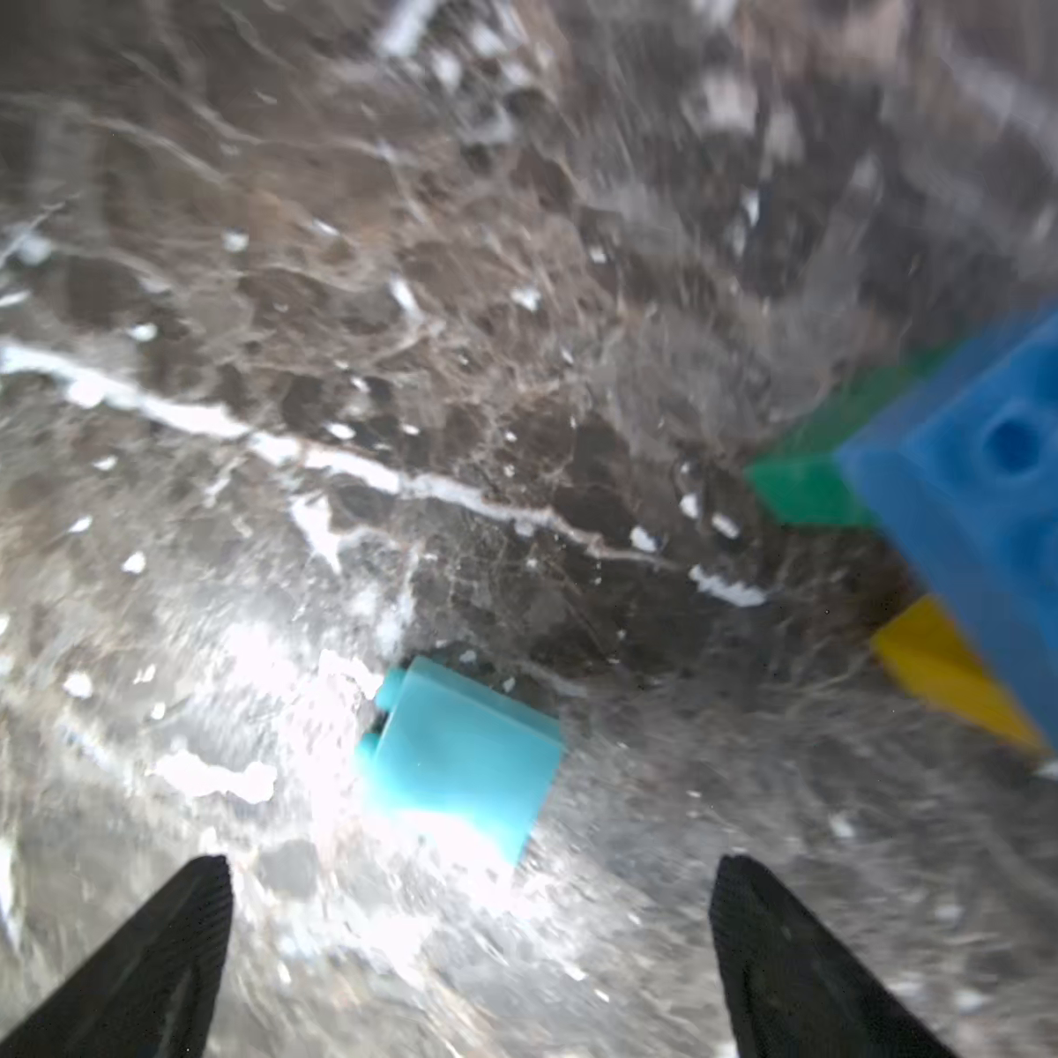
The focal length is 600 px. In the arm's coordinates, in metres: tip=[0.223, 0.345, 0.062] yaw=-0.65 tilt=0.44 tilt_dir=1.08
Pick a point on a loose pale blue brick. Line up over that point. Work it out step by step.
Loose pale blue brick: at (458, 756)
Going straight down, the gripper lands at: (481, 785)
Gap right in the picture ≈ -0.006 m
Gap up in the picture ≈ 0.006 m
Picture right, in the arm's axes = (cos(yaw), sin(yaw)) = (cos(-0.65), sin(-0.65)) = (0.796, -0.605)
Picture up, in the arm's axes = (-sin(yaw), cos(yaw)) = (0.605, 0.796)
Move = gap right × picture right + gap up × picture up = -0.006 × (0.796, -0.605) + 0.006 × (0.605, 0.796) = (-0.001, 0.008) m
Target = tip + move = (0.223, 0.345) + (-0.001, 0.008) = (0.222, 0.353) m
Distance to move = √((-0.001)² + 0.008²) = 0.008 m
Lined up already (within 0.02 m)? 0.008 < 0.02, so yes
